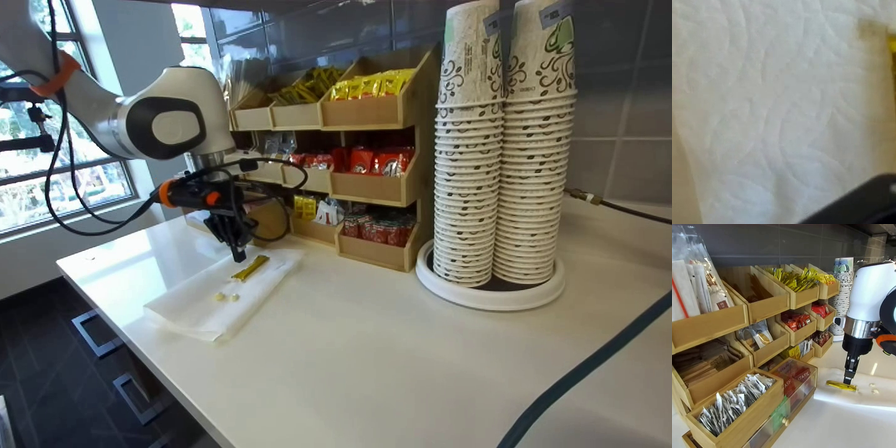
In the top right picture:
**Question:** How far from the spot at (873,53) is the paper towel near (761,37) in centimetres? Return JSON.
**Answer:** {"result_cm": 3.9}

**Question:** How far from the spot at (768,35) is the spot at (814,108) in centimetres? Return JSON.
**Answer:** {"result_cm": 3.1}

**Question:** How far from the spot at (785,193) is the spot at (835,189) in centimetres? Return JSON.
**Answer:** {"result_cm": 1.9}

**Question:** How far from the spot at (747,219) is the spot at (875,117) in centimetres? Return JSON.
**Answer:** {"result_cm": 6.6}

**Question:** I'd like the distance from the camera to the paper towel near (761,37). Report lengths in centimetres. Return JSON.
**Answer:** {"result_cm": 18.6}

